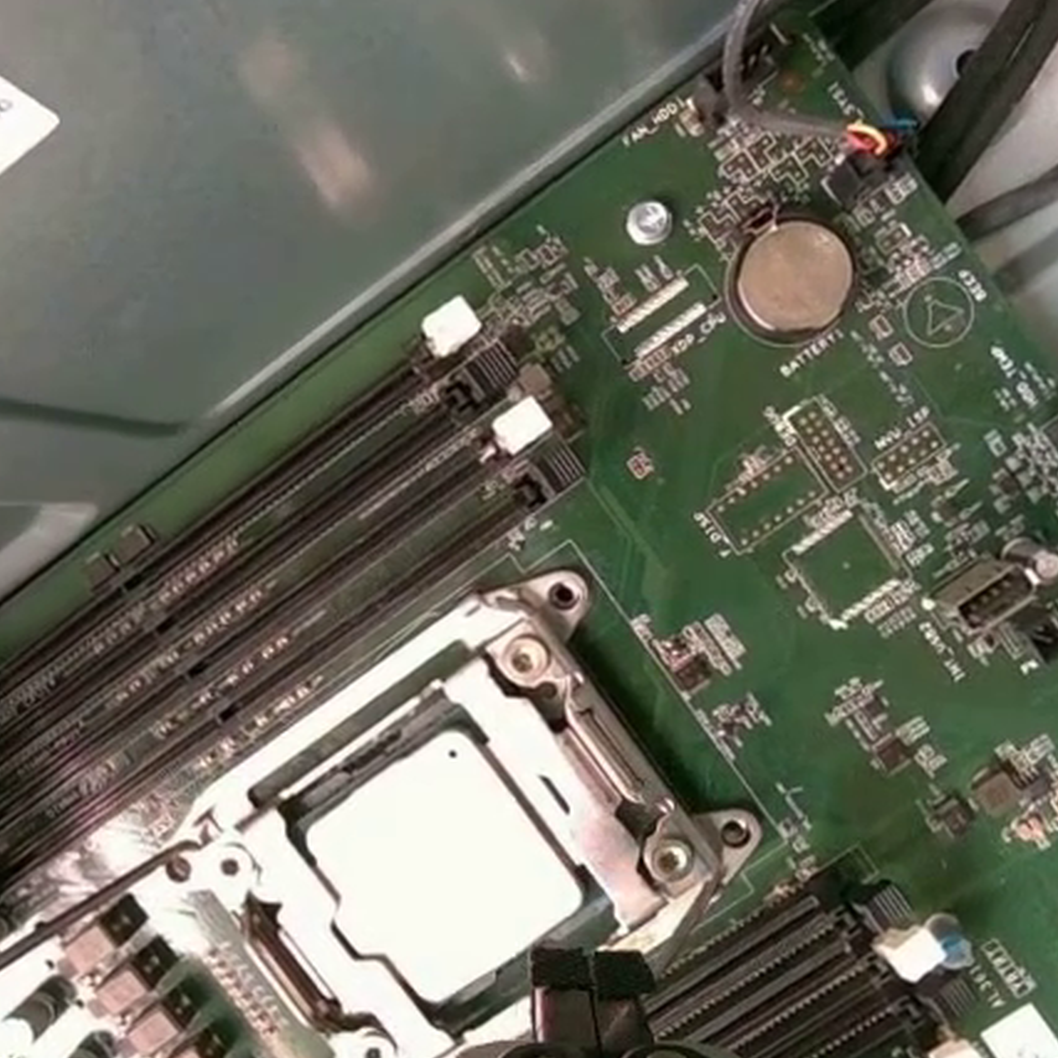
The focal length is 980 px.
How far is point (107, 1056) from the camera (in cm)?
19.9
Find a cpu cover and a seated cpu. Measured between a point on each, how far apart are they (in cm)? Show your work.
Cpu cover: at (553, 747), depth ≈ 18.0 cm
Seated cpu: at (444, 861), depth ≈ 18.3 cm
Gap across the image ≈ 3.0 cm
Depth gap = 18.3 - 18.0 = 0.3 cm
Straight-line distance = sqrt(gap across the image^2 + depth gap^2) = sqrt(3.0^2 + 0.3^2) = 3.0 cm
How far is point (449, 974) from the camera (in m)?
0.185
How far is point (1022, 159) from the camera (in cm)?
18.8
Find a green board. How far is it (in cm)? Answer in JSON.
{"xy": [913, 685], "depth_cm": 18.3}
